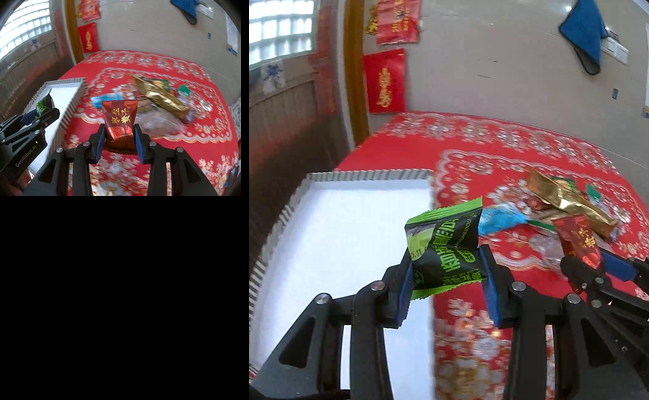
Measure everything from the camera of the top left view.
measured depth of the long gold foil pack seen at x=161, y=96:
0.195 meters
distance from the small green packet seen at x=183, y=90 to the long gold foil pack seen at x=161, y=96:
0.130 meters
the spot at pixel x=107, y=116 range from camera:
0.114 meters
